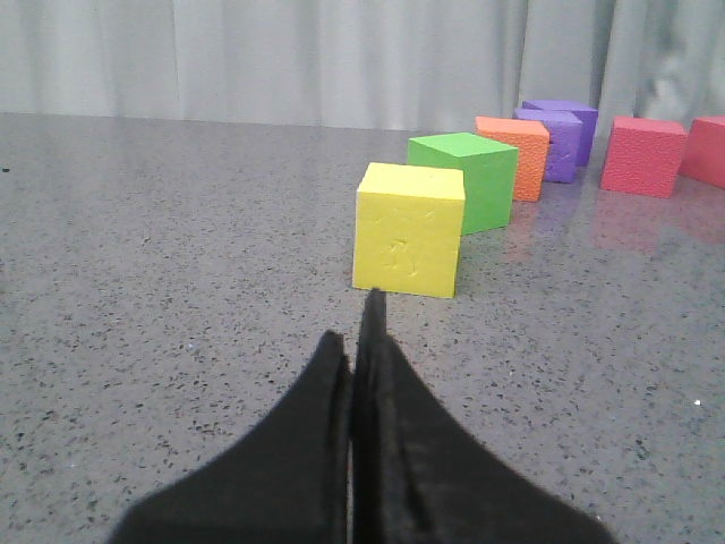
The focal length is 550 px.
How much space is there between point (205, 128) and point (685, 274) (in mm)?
558

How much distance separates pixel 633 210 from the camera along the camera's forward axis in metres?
0.48

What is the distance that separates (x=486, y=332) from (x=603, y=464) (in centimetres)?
9.3

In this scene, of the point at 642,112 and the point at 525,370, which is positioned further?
the point at 642,112

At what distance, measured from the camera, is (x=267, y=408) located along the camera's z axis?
23.3 centimetres

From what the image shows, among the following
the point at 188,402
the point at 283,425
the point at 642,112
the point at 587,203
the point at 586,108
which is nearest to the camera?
the point at 283,425

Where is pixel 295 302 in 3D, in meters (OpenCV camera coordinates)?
(-0.039, 0.031, 0.316)

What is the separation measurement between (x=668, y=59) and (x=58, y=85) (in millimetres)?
796

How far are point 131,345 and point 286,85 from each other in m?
0.53

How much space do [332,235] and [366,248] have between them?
9.1cm

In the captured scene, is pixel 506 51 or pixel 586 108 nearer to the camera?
pixel 586 108

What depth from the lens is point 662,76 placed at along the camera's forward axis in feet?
2.43

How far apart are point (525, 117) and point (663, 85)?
0.33 m

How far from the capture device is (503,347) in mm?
283

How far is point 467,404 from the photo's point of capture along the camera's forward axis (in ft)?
0.80

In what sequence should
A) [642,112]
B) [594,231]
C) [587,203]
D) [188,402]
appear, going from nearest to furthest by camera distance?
1. [188,402]
2. [594,231]
3. [587,203]
4. [642,112]

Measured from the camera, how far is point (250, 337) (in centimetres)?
28.1

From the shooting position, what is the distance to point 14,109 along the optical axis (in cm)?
74.1

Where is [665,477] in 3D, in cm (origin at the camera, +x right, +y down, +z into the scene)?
(11.3, 8.6, 20.9)

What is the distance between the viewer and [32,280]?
0.33m

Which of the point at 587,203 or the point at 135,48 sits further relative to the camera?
the point at 135,48

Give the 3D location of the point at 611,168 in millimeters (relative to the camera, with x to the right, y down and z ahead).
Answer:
(233, -74, 526)

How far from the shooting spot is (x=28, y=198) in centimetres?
44.7
